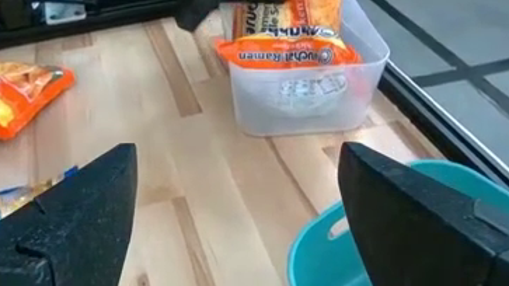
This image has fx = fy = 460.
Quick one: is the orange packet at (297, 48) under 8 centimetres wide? Yes.
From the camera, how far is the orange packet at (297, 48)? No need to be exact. Roughly 38 centimetres.
